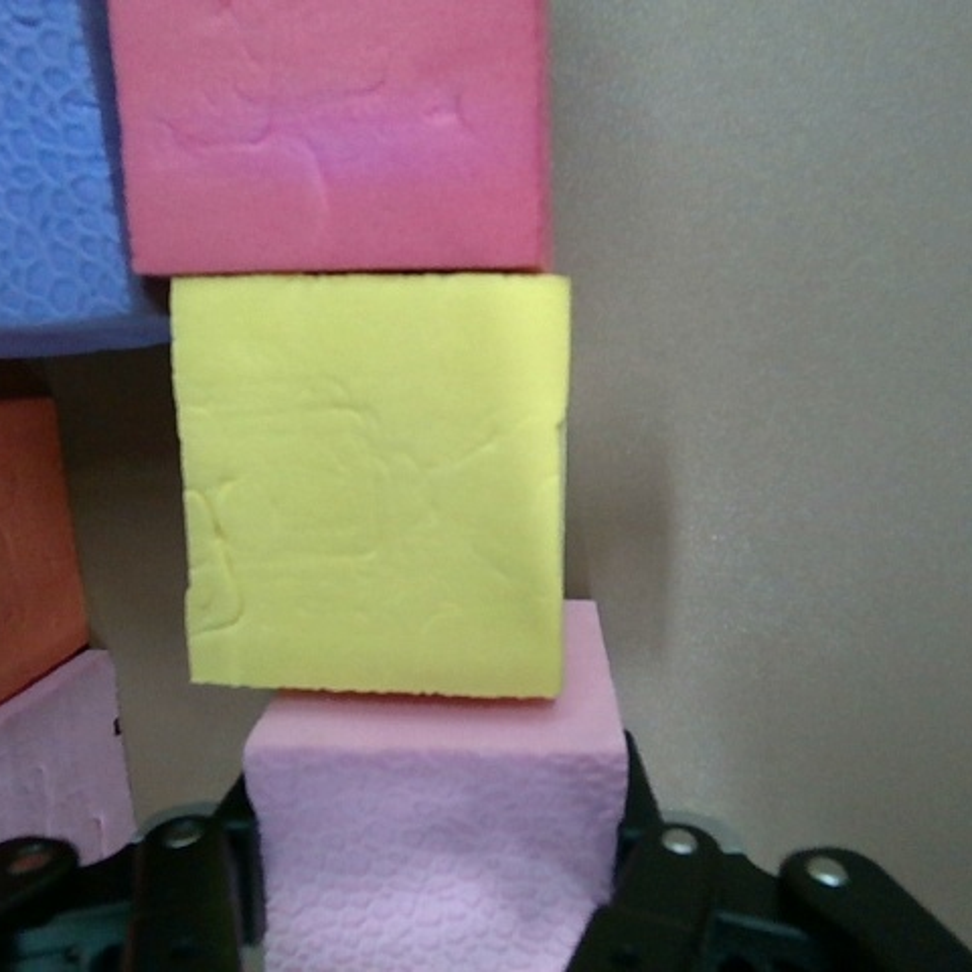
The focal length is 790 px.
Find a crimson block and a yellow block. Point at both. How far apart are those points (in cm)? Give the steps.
Crimson block: at (337, 126), depth ≈ 10.5 cm
Yellow block: at (377, 484), depth ≈ 11.3 cm
Gap across the image ≈ 4.8 cm
Depth gap = 11.3 - 10.5 = 0.8 cm
Distance = sqrt(gap across the image^2 + depth gap^2) = sqrt(4.8^2 + 0.8^2) = 4.9 cm
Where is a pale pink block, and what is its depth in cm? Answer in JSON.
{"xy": [438, 821], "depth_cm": 12.4}
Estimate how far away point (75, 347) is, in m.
0.155
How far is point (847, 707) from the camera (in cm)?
17.5
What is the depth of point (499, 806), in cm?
12.3
